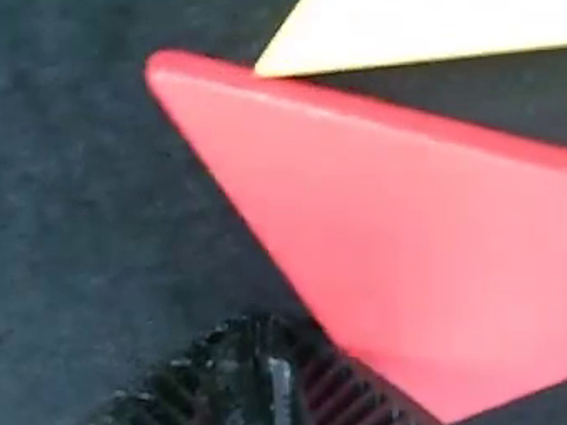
Ranking the surface at (240, 372) and the surface at (407, 2) by distance from the camera, which comes out farther?
A) the surface at (240, 372) B) the surface at (407, 2)
=> A) the surface at (240, 372)
How far does the camera sit from the surface at (20, 360)?
A) 0.135 m B) 0.915 m C) 0.255 m D) 0.483 m
=> A) 0.135 m
Between the surface at (20, 360) and the surface at (447, 105), what's the distance?
A) 0.033 m B) 0.085 m C) 0.053 m
=> B) 0.085 m
Looking at this photo, what's the depth of the surface at (517, 152)?
A) 0.107 m B) 0.459 m C) 0.221 m
=> A) 0.107 m
Camera-to-surface at (69, 54) range?
A) 0.058 m B) 0.110 m C) 0.031 m
=> B) 0.110 m
In this image, is the surface at (399, 375) over 0.3 m away from the camera?
A) Yes B) No
=> B) No
What depth would a depth sensor at the camera report for the surface at (447, 105)?
A) 0.108 m B) 0.214 m
=> A) 0.108 m
